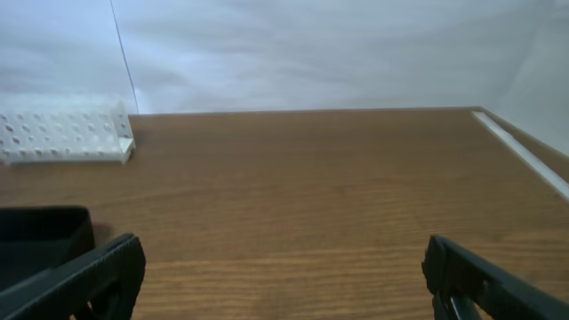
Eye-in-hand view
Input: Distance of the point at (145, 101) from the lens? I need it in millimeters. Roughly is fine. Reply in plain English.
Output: Maybe 588 mm.
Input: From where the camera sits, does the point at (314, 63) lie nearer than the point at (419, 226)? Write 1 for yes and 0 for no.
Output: 0
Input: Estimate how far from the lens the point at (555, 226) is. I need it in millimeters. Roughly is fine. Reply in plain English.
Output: Roughly 366 mm.
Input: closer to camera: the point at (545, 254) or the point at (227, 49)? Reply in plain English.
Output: Closer: the point at (545, 254)
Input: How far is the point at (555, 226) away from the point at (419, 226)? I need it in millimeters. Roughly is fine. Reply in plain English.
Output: Approximately 177 mm.
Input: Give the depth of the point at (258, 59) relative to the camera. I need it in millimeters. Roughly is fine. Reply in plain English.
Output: The depth is 572 mm.
